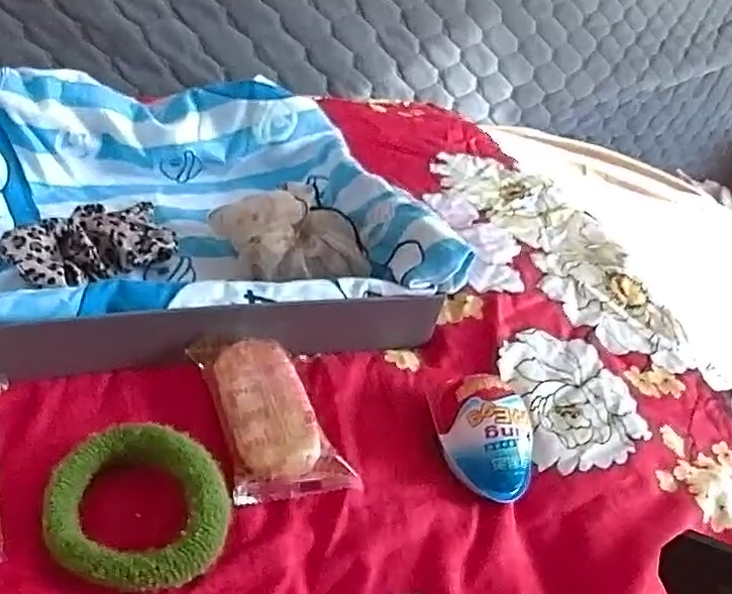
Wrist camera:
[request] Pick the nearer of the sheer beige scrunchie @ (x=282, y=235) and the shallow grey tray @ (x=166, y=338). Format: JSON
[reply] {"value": "shallow grey tray"}
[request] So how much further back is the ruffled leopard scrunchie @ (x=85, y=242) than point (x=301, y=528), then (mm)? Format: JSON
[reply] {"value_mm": 74}
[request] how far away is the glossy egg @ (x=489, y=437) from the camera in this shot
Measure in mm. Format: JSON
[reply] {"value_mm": 283}
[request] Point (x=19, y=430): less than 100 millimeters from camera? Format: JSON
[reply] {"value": false}
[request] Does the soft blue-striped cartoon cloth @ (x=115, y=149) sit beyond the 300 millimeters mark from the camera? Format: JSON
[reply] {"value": true}
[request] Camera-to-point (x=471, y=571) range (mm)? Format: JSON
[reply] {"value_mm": 251}
